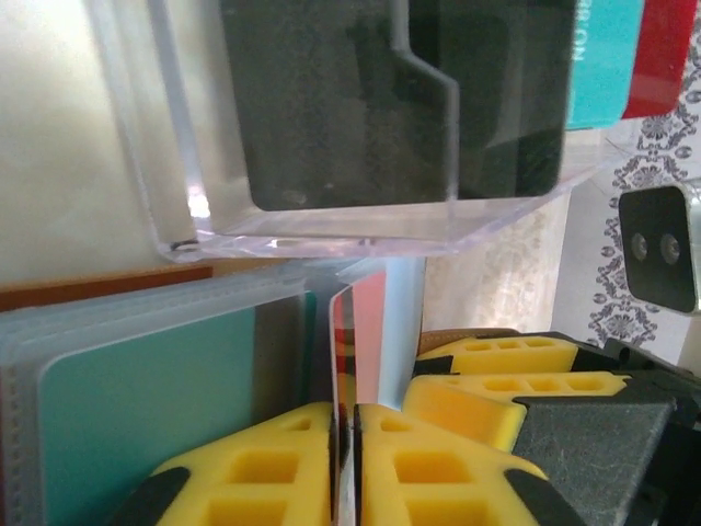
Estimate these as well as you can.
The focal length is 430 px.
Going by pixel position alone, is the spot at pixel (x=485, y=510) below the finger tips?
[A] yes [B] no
A
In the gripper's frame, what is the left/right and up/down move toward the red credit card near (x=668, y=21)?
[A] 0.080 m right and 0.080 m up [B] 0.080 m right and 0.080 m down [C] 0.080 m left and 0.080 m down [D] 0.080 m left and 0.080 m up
A
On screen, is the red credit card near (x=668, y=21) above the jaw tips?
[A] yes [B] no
A
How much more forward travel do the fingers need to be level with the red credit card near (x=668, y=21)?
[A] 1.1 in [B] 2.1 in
B
